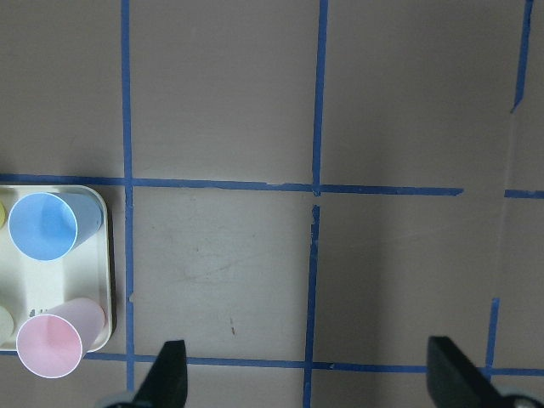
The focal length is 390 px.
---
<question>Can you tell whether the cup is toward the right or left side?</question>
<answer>left</answer>
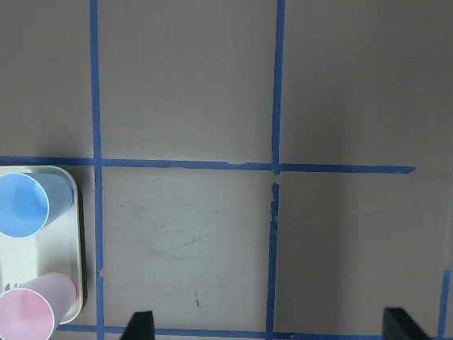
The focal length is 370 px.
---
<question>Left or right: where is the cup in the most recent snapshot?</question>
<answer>left</answer>
